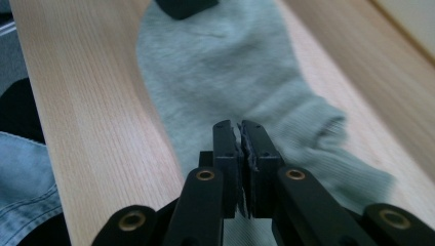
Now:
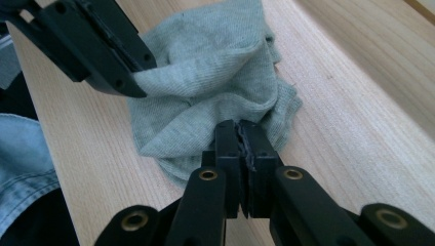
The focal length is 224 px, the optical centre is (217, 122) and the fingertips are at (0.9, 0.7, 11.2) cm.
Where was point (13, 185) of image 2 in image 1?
[5, 214]
